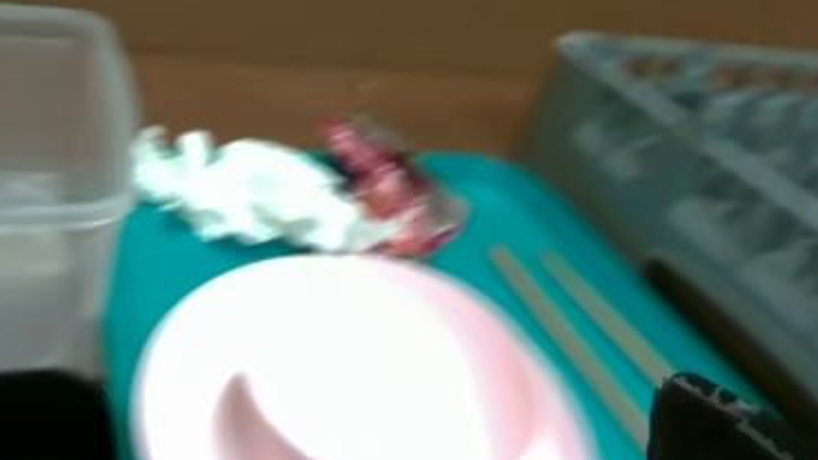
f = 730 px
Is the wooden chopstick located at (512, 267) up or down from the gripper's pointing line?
Down
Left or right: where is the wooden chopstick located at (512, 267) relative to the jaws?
Right
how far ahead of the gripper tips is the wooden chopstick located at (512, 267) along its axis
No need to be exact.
About 287 millimetres
